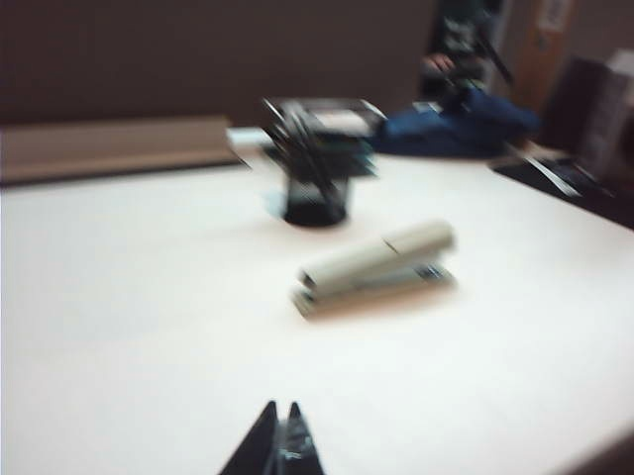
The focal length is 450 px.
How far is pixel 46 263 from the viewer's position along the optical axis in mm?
418

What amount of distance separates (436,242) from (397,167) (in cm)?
35.9

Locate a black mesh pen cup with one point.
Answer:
[314,177]

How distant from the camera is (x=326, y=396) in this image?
300 millimetres

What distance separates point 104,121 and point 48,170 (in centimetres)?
11.4

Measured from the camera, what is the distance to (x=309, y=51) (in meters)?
0.79

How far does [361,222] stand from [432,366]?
244 mm

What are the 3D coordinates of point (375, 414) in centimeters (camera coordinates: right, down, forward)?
(3.2, 11.3, 29.1)

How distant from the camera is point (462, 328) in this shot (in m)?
0.38

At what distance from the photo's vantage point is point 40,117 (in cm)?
64.4

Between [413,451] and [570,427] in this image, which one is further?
[570,427]

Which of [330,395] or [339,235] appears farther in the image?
[339,235]

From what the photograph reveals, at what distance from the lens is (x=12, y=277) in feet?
1.30

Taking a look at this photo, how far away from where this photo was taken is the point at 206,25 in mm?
690

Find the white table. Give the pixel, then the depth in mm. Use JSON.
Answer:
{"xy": [119, 327], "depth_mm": 347}

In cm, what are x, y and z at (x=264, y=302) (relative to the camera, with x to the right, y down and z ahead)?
(-5.3, 5.5, 38.8)

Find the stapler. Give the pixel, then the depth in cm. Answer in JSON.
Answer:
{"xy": [375, 265], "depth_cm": 38.3}

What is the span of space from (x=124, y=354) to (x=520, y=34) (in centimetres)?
85.6

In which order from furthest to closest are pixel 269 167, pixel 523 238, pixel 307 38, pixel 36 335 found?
1. pixel 307 38
2. pixel 269 167
3. pixel 523 238
4. pixel 36 335

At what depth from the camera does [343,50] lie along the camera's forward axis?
818 mm
